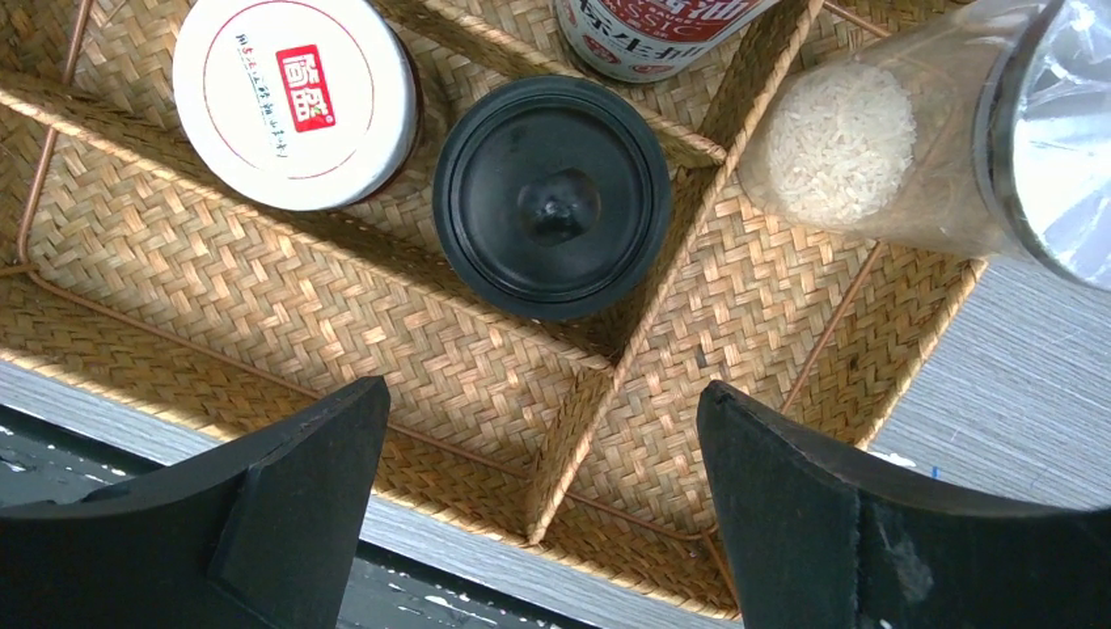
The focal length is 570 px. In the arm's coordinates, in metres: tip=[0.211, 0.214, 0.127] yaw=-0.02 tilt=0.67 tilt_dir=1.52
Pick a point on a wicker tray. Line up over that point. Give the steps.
Wicker tray: pixel (206, 307)
Going straight down, the gripper lands at: (535, 341)
Gap right in the image: about -0.150 m
Gap up in the image: about 0.003 m
Image right, in the arm's axes = (cos(yaw), sin(yaw)) = (cos(-0.02), sin(-0.02)) = (1.000, -0.020)
Image up, in the arm's axes = (-sin(yaw), cos(yaw)) = (0.020, 1.000)
Move = gap right * image right + gap up * image up = -0.150 * (1.000, -0.020) + 0.003 * (0.020, 1.000) = (-0.150, 0.006) m
Goal = tip + move = (0.211, 0.214) + (-0.150, 0.006) = (0.061, 0.220) m
Length of the move = sqrt((-0.150)^2 + 0.006^2) = 0.150 m
Lined up before moving (within 0.02 m)? 0.150 >= 0.02, so no
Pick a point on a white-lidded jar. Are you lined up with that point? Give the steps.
White-lidded jar: pixel (303, 92)
Going straight down, the gripper lands at: (535, 341)
Gap right in the image: about -0.062 m
Gap up in the image: about 0.077 m
Image right, in the arm's axes = (cos(yaw), sin(yaw)) = (cos(-0.02), sin(-0.02)) = (1.000, -0.020)
Image up, in the arm's axes = (-sin(yaw), cos(yaw)) = (0.020, 1.000)
Move = gap right * image right + gap up * image up = -0.062 * (1.000, -0.020) + 0.077 * (0.020, 1.000) = (-0.060, 0.078) m
Goal = tip + move = (0.211, 0.214) + (-0.060, 0.078) = (0.151, 0.292) m
Length of the move = sqrt((-0.060)^2 + 0.078^2) = 0.098 m
Lined up (within 0.02 m)? 0.098 >= 0.02, so no
